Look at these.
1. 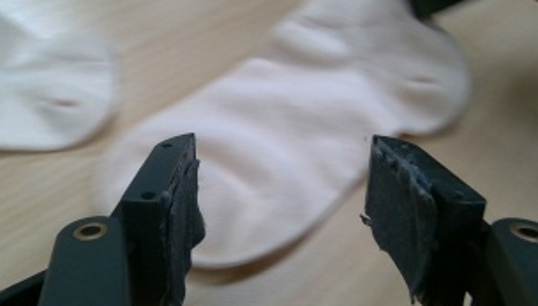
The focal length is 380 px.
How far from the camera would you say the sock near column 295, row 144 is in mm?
Close to 177mm.
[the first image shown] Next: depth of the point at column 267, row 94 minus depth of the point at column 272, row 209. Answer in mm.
Close to 45mm.
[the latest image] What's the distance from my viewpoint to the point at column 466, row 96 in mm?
Approximately 223mm.
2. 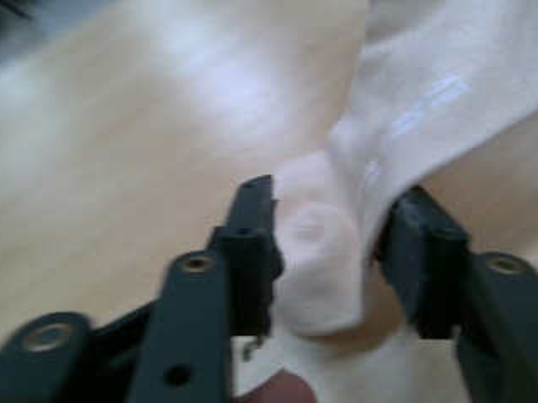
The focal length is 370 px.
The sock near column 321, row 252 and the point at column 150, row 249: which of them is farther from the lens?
The point at column 150, row 249, by depth.
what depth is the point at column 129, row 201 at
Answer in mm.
Somewhere near 196mm.
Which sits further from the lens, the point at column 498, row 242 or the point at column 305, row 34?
The point at column 305, row 34 is the more distant one.
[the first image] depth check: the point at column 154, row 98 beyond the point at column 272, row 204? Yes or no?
Yes.
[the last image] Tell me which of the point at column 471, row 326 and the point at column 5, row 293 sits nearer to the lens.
That would be the point at column 471, row 326.
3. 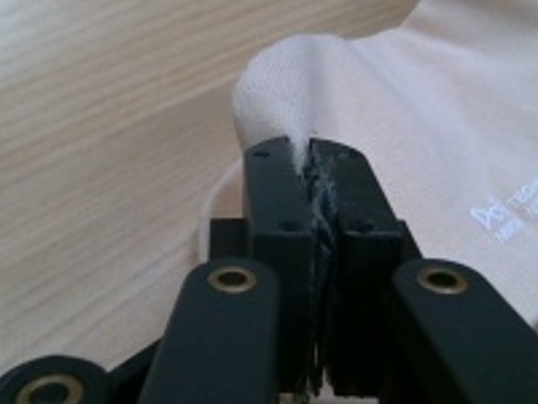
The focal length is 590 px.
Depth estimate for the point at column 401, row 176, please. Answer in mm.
133mm.
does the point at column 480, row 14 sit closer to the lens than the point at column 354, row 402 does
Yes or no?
No.
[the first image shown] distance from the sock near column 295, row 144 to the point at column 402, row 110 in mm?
Estimated: 61mm.
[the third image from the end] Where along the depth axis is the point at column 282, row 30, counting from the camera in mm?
Approximately 217mm.
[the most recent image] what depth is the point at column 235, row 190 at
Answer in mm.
About 164mm.
